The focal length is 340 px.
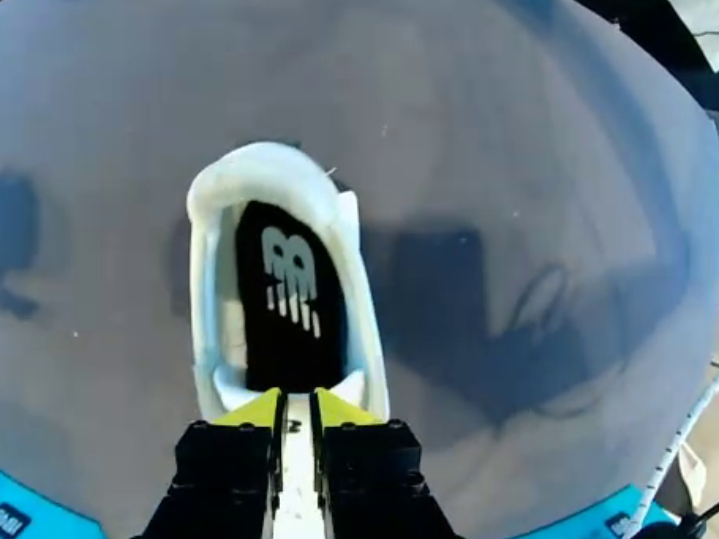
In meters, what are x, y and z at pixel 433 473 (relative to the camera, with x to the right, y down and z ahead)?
(0.071, 0.174, 0.246)

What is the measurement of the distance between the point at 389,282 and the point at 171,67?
8.81 inches

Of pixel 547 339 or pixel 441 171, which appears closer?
pixel 441 171

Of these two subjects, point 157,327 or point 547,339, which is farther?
point 547,339

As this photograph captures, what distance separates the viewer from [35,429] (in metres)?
0.18

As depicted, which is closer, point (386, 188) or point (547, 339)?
point (386, 188)

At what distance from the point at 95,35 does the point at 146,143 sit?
137 mm

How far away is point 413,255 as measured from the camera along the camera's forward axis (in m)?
0.22

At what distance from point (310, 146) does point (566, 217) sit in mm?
216

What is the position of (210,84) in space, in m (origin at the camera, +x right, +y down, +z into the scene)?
(-0.099, -0.131, 0.191)

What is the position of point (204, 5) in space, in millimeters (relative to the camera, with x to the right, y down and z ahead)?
(-111, -212, 182)

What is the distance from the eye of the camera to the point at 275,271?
171 millimetres

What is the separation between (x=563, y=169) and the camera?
0.789 ft

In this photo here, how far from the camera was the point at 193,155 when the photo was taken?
0.20 metres

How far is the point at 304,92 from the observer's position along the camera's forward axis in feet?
0.67

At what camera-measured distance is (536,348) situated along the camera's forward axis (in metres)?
0.25

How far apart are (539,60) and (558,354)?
0.26 meters

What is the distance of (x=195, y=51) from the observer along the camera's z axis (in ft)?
0.61

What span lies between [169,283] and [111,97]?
15.7 centimetres

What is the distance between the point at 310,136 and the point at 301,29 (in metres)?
0.09

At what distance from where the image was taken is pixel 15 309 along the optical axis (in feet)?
0.57
